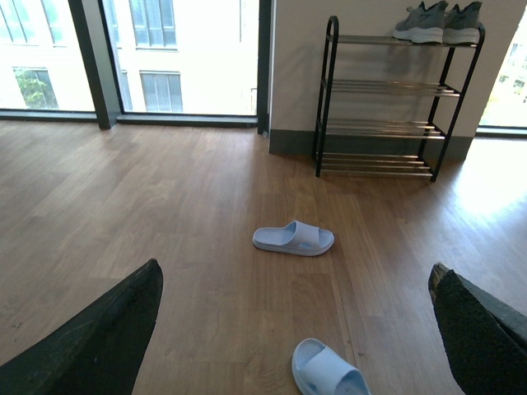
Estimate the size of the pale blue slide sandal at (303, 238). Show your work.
Actual size ≈ 21.2 cm
Edges: (255, 231), (332, 243)
Apparent size = √((332 − 255)² + (243 − 231)²) = 78 px
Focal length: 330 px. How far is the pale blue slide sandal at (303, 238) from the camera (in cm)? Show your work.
Distance = focal length × actual size / apparent size = 330 × 21.2 / 78 = 89.7 cm
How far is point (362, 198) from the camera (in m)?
1.11
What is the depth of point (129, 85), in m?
1.83
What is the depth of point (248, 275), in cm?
80.7
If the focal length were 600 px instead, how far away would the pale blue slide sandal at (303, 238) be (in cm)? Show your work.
Distance = focal length × actual size / apparent size = 600 × 21.2 / 78 = 163.1 cm
